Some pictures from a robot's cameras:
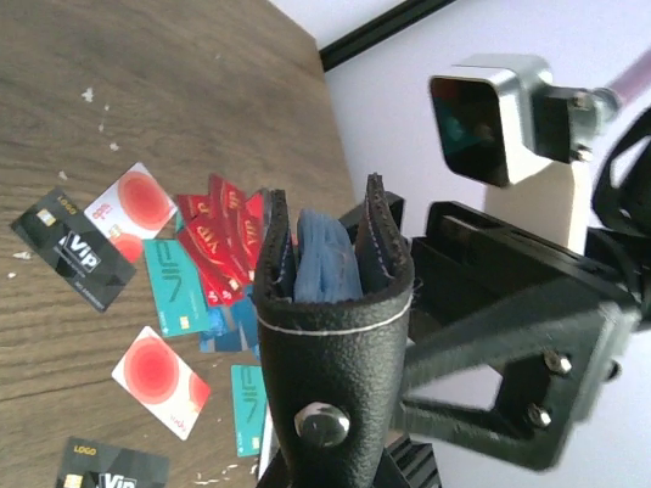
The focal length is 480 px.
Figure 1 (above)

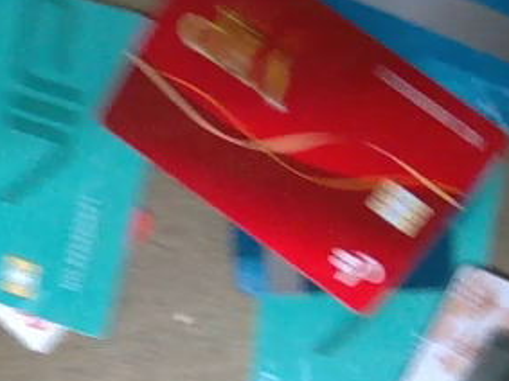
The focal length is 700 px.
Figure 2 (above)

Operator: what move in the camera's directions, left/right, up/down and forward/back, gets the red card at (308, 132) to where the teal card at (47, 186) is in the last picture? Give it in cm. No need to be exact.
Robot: Left: 7 cm; down: 1 cm; forward: 2 cm.
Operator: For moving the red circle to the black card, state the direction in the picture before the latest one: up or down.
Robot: Up.
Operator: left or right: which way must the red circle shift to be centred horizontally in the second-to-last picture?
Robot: Right.
